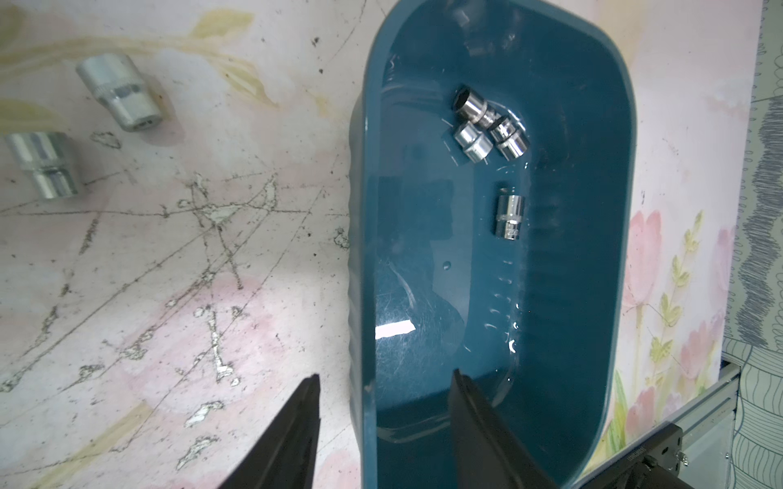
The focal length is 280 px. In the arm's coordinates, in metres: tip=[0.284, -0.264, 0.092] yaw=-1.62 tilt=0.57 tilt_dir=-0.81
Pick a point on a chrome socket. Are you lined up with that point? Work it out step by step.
Chrome socket: pixel (110, 75)
Going straight down, the gripper lands at: (374, 376)
Error right in the image ~ -0.089 m
Error up in the image ~ 0.109 m
Image right, in the arm's axes = (cos(yaw), sin(yaw)) = (cos(-1.62), sin(-1.62)) = (-0.049, -0.999)
Image up, in the arm's axes = (-sin(yaw), cos(yaw)) = (0.999, -0.049)
Move = error right * image right + error up * image up = -0.089 * (-0.049, -0.999) + 0.109 * (0.999, -0.049) = (0.113, 0.084) m
Target = tip + move = (0.284, -0.264) + (0.113, 0.084) = (0.397, -0.180) m
Distance to move = sqrt(0.113**2 + 0.084**2) = 0.141 m
Lined up (within 0.02 m)? 0.141 >= 0.02, so no
